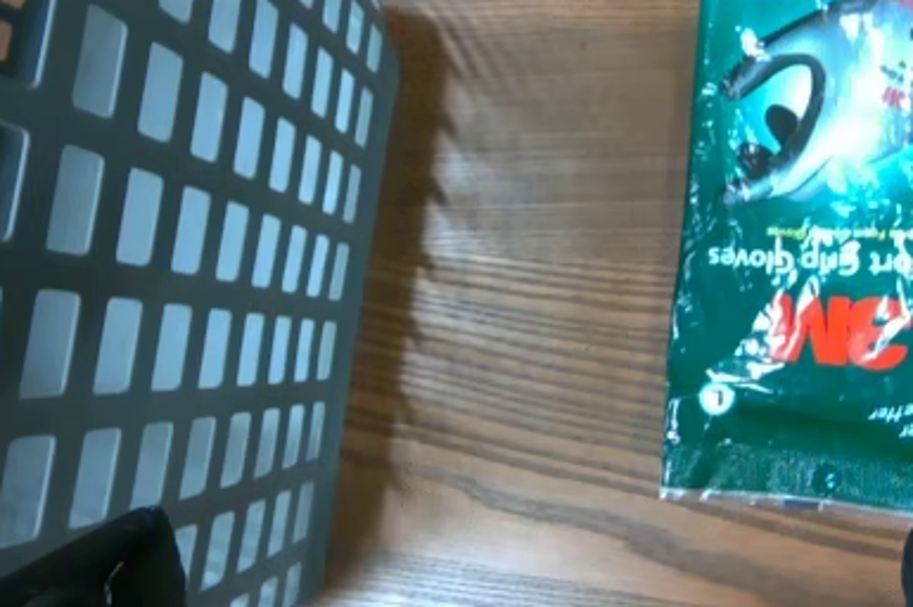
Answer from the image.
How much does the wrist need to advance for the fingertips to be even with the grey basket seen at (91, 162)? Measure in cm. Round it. The grey basket seen at (91, 162): 12 cm.
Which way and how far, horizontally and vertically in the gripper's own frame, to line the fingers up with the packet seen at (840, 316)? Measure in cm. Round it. Go 12 cm right and 9 cm down.
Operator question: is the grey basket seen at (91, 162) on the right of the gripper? Nope.
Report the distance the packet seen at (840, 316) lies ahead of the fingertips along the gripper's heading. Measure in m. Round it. About 0.22 m.
